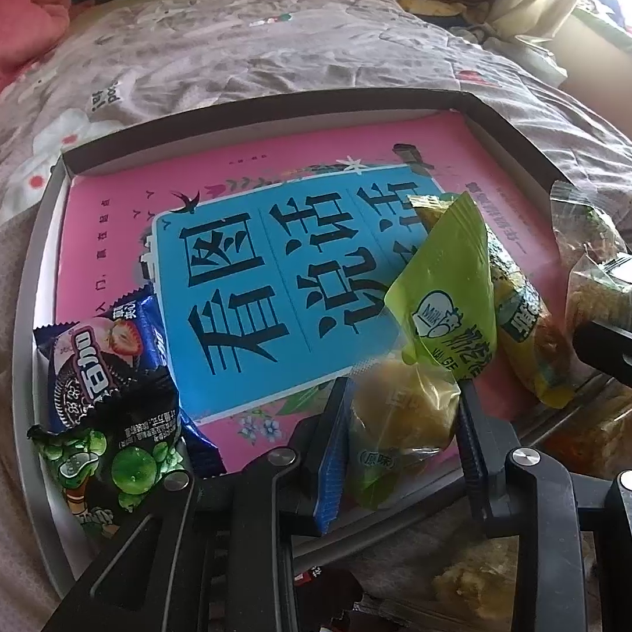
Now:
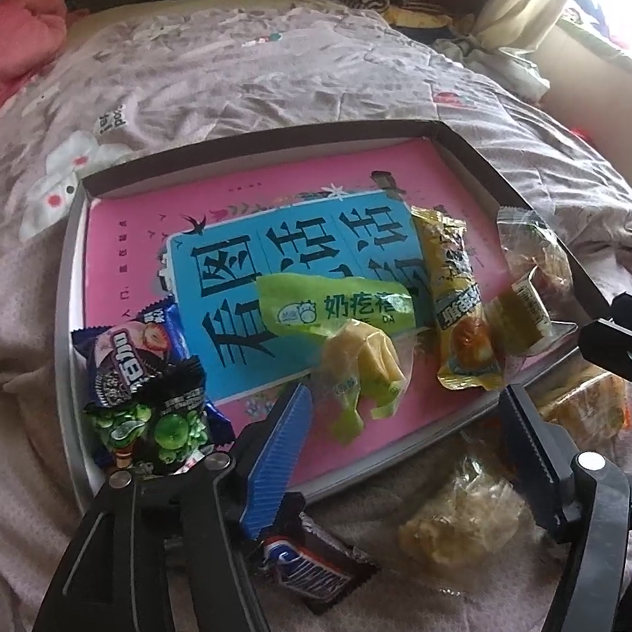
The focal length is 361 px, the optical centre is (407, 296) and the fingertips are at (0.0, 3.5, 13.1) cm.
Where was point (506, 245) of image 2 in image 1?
[558, 228]
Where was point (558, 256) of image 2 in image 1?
[618, 243]
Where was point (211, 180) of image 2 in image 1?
[208, 152]
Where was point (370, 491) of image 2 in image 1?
[404, 537]
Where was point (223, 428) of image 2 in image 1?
[209, 456]
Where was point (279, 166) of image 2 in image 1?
[287, 138]
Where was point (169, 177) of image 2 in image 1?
[159, 150]
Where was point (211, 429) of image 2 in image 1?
[191, 460]
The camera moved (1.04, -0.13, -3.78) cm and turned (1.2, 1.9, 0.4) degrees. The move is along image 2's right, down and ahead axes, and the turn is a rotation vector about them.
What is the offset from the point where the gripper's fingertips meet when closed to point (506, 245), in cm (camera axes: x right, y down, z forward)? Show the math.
In image 1: (558, 228)
Lens distortion: too large to triangulate
Estimated depth ≈ 22.1 cm
Right of the camera ≈ 6.2 cm
Down from the camera ≈ -3.2 cm
Offset = (right, down, depth) - fingertips = (6.2, -3.2, 22.1) - (0.0, 3.5, 13.1) = (6.2, -6.7, 9.0) cm
Between the fingers? no
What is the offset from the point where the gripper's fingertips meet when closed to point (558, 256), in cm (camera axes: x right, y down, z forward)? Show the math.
In image 1: (618, 243)
Lens distortion: too large to triangulate
Estimated depth ≈ 21.2 cm
Right of the camera ≈ 9.5 cm
Down from the camera ≈ -2.5 cm
Offset = (right, down, depth) - fingertips = (9.5, -2.5, 21.2) - (0.0, 3.5, 13.1) = (9.5, -6.0, 8.1) cm
Between the fingers? no
